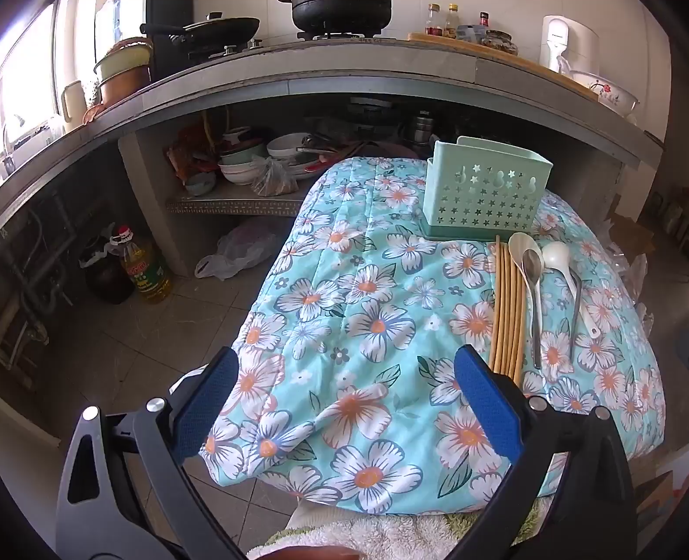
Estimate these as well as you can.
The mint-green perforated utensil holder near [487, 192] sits 31.3 cm from the camera.
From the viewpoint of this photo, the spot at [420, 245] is 34.4 cm away.
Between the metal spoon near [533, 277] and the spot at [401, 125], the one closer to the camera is the metal spoon near [533, 277].
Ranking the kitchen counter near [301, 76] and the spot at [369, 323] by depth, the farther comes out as the kitchen counter near [301, 76].
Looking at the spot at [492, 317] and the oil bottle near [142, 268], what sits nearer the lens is the spot at [492, 317].
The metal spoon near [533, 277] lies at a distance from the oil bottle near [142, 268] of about 114.1 cm.
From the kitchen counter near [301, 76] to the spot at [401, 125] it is 56.6 cm.
